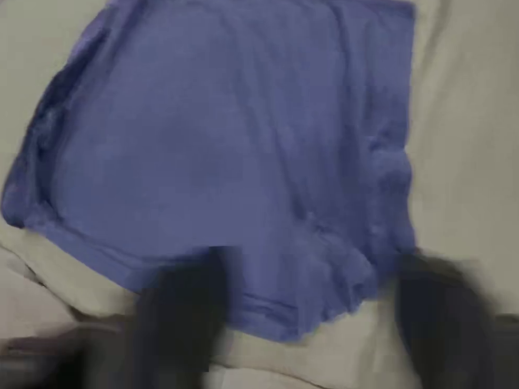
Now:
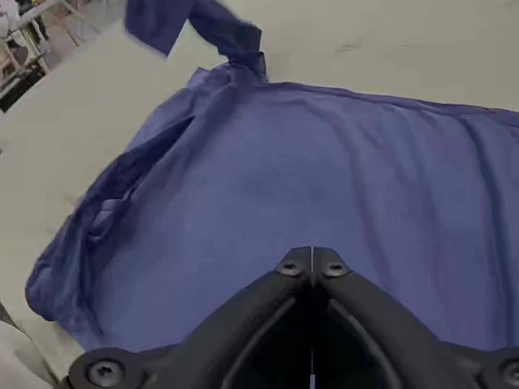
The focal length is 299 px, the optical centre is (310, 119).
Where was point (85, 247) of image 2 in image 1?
[38, 154]
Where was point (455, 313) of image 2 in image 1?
[309, 155]
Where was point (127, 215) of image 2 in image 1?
[66, 121]
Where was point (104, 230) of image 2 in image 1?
[50, 137]
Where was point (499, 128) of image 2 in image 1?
[363, 9]
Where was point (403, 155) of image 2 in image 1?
[275, 37]
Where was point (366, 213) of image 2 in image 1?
[242, 83]
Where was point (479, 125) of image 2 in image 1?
[345, 7]
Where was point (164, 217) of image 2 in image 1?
[95, 114]
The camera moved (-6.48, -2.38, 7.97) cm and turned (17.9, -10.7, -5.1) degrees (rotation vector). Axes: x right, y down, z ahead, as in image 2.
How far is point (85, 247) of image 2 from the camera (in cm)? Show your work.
Match in image 1: (38, 154)
Lens distortion: too large to triangulate
Depth by eye: about 24.4 cm
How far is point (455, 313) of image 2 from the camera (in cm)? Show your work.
Match in image 1: (309, 155)
Lens distortion: too large to triangulate
Depth by eye: about 17.6 cm
